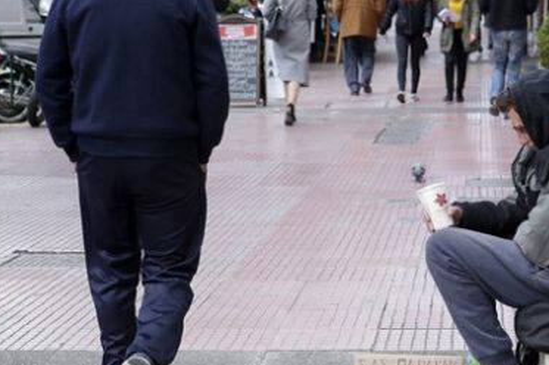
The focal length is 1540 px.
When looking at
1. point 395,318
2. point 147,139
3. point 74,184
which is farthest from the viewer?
point 74,184

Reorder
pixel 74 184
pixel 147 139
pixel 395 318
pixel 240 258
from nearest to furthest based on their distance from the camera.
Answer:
pixel 147 139
pixel 395 318
pixel 240 258
pixel 74 184

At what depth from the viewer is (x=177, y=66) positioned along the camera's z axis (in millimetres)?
5167

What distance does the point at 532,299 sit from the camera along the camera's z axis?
5.29 meters

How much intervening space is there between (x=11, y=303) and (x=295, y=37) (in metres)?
10.0

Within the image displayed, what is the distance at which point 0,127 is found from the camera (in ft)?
56.4

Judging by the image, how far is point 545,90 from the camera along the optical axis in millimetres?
5299

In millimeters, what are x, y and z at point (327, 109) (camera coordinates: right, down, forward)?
(646, -888, 18780)

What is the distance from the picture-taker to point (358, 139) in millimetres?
15257

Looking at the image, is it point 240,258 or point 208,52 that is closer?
point 208,52

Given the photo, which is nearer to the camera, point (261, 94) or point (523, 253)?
point (523, 253)

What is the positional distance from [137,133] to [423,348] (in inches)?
76.8

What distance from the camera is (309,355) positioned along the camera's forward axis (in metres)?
6.47

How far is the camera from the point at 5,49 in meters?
18.1

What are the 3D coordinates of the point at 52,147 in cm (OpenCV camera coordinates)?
(-212, -33, 1479)

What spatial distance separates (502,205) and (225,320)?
1.84 m

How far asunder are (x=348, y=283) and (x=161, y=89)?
3.04m

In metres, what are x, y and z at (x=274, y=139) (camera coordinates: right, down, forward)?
(0.00, -0.43, 15.40)

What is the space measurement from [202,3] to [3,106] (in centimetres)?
1294

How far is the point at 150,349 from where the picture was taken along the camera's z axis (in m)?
5.19

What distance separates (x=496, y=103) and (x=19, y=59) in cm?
1298

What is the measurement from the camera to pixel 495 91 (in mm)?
18694

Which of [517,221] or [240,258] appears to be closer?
[517,221]
